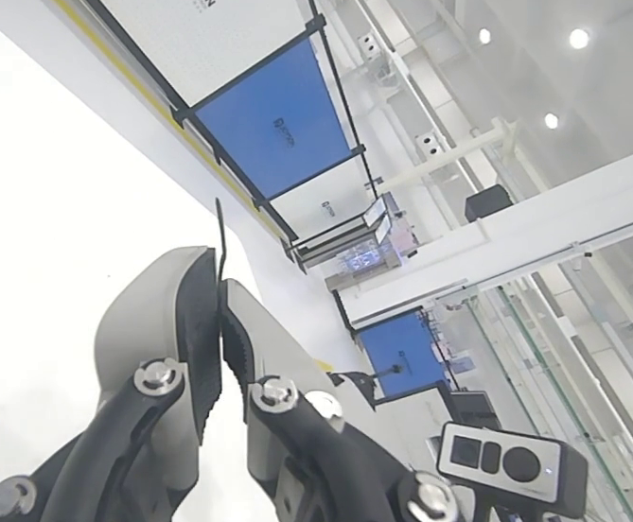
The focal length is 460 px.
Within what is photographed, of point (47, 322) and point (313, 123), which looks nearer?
point (47, 322)

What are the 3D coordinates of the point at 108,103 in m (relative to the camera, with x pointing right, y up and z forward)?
(-0.946, 0.726, 1.816)

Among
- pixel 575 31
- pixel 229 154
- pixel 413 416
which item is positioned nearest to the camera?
pixel 413 416

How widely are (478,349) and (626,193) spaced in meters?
2.45

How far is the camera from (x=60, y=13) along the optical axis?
1725 millimetres

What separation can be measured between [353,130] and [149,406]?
10.472 ft

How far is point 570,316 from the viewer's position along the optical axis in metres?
5.63

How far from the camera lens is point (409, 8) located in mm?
6178

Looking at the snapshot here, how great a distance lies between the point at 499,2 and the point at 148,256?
5912 millimetres

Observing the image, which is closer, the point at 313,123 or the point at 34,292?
the point at 34,292

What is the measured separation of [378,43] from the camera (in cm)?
600.7

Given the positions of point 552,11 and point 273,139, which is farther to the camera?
point 552,11

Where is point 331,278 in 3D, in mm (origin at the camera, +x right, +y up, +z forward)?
(142, -199, 4746)

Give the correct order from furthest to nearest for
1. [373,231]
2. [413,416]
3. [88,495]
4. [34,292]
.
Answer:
[373,231]
[413,416]
[34,292]
[88,495]

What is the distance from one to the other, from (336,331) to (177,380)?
428.9cm

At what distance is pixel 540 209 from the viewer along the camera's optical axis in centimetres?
419.7

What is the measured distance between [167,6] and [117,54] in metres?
0.35

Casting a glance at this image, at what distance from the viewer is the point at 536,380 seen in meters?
5.66

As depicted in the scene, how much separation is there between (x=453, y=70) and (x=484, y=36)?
18.44 inches

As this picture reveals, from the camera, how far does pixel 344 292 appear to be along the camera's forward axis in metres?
4.72

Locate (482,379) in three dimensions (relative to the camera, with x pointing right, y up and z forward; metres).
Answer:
(1.944, -1.459, 5.697)

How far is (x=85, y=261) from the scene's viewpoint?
31.9 cm

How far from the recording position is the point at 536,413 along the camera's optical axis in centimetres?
557.4
